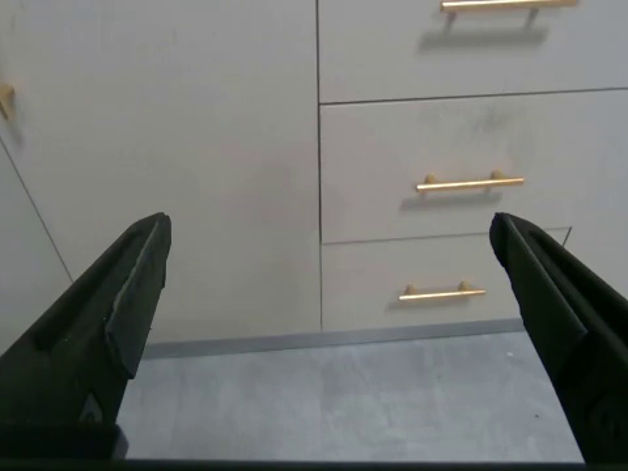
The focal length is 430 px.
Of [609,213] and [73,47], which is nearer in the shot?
[73,47]

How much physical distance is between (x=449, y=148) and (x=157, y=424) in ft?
2.164

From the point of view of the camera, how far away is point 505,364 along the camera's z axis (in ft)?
2.496

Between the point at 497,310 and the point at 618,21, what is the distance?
0.443 m

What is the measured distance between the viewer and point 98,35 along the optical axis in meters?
0.430

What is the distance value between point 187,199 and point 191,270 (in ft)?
0.405

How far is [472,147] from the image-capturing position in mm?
537

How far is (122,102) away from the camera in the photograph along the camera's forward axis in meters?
0.474

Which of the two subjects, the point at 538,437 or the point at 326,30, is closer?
the point at 326,30

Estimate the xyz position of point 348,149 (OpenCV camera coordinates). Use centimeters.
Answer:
(4.2, -10.4, 52.4)

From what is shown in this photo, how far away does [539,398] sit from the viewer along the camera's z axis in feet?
2.373

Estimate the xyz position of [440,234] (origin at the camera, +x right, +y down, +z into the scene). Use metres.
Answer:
(0.179, -0.001, 0.616)

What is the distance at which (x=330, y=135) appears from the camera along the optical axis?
20.13 inches

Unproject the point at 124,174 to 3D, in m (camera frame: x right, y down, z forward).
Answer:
(-0.234, -0.076, 0.528)

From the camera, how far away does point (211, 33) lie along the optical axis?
43.6 centimetres

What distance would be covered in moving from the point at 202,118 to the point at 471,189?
13.89 inches

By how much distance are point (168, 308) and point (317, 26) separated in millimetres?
470

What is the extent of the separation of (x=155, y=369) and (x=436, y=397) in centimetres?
52.0

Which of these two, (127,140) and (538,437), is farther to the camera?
(538,437)

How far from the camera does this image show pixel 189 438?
0.727 metres

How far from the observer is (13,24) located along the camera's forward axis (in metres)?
0.419
